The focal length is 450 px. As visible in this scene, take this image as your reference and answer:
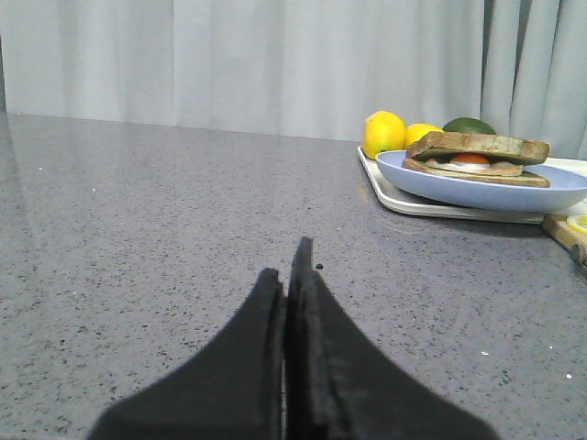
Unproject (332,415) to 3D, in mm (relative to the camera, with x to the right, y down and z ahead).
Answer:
(5, 30, 63)

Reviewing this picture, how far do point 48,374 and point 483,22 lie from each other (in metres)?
0.729

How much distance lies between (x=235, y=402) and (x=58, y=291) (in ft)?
0.886

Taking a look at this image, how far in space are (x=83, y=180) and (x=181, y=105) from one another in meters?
0.308

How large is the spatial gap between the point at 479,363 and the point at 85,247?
0.936 feet

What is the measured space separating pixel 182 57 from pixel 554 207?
579 millimetres

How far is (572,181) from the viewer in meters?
0.494

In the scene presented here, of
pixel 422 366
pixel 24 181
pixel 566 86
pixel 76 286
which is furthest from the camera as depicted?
pixel 566 86

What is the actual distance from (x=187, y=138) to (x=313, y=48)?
249 millimetres

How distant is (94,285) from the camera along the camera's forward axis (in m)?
0.298

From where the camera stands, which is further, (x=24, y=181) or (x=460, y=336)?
(x=24, y=181)

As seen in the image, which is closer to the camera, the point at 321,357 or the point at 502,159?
the point at 321,357

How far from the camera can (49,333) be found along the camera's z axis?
0.250 metres

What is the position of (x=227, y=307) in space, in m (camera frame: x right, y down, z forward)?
(-0.043, 0.068, 0.285)

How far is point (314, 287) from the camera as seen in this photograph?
0.344ft

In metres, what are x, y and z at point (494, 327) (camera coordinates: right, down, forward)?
(0.126, 0.080, 0.284)

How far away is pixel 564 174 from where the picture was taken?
0.515 meters

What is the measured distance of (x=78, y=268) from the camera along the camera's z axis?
1.043 ft

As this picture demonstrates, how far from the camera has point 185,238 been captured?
0.374 m

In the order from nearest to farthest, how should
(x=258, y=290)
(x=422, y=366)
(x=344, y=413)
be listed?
(x=344, y=413) → (x=258, y=290) → (x=422, y=366)

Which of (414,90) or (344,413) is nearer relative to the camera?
(344,413)

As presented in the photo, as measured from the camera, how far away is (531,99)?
75.4cm

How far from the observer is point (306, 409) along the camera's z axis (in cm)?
7.5
